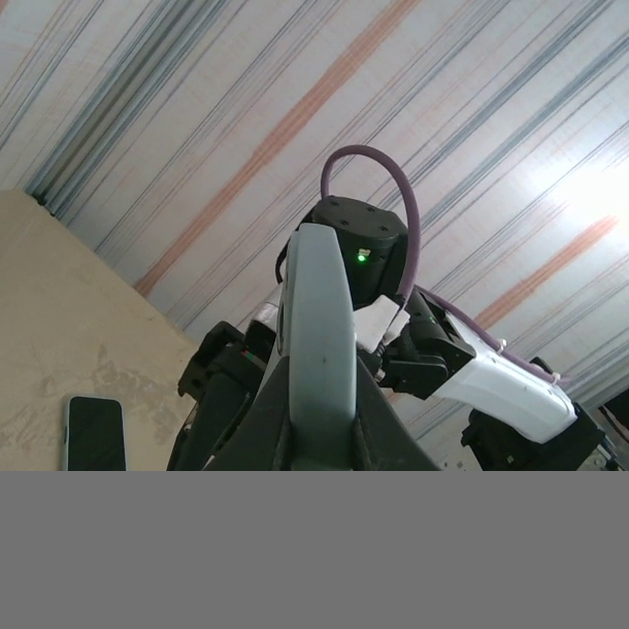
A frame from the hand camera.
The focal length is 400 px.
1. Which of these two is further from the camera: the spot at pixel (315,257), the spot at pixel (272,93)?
spot at pixel (272,93)
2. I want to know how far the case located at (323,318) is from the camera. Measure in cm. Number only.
7.9
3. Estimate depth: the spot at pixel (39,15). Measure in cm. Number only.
46.7
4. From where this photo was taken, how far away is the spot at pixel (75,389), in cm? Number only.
52.7
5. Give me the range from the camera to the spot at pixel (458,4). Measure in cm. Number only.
64.7
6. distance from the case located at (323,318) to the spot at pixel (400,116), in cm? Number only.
67.5
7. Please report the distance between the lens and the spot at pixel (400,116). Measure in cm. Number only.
69.9
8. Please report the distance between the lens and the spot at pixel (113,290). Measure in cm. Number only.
70.8
